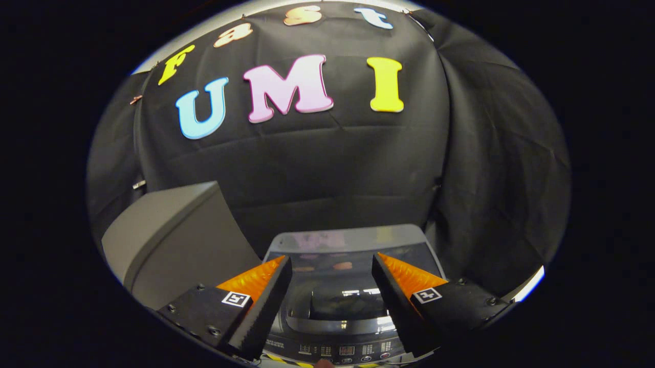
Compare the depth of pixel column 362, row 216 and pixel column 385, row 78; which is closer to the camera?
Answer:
pixel column 385, row 78
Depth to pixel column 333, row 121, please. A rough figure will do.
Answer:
approx. 62 cm
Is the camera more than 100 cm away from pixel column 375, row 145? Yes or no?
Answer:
no
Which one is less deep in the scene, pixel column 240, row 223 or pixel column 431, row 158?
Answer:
pixel column 431, row 158
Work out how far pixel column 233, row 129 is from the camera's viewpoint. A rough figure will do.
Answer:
approx. 60 cm
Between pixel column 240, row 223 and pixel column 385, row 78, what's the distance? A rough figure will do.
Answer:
approx. 108 cm
